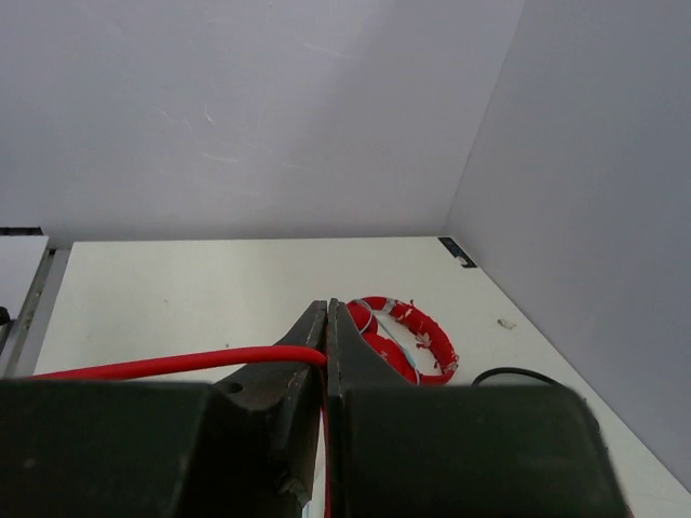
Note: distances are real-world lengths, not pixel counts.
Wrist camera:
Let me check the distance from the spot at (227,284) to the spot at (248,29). 14.4 in.
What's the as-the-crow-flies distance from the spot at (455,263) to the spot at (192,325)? 19.5 in.
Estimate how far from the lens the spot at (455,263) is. 32.2 in.
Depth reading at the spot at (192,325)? 22.0 in.
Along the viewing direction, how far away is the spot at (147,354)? 20.0 in.
